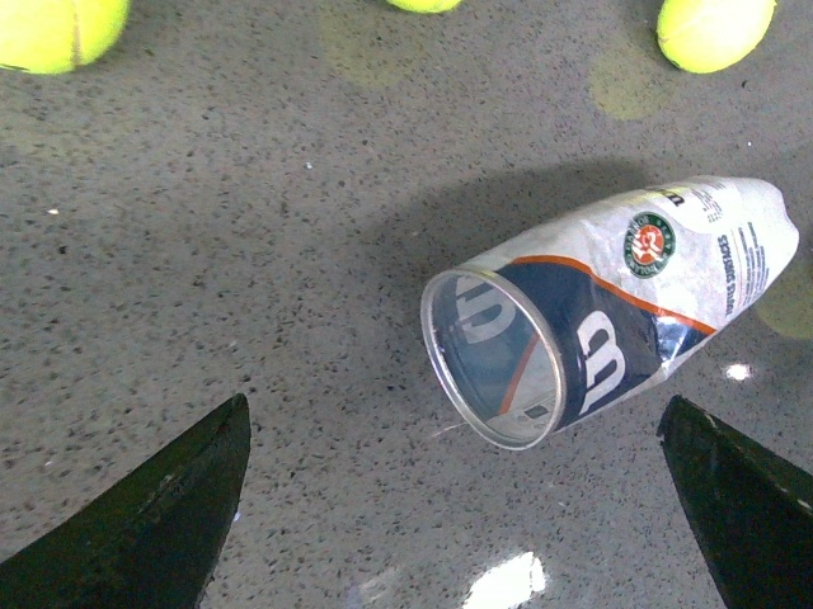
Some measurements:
If the robot shifts sideways to the camera's right, does it go toward or away from the tennis ball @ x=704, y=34?
A. toward B. away from
A.
Poking the tennis ball so it moves toward the image's vertical centre line: left or right side?
A. left B. right
B.
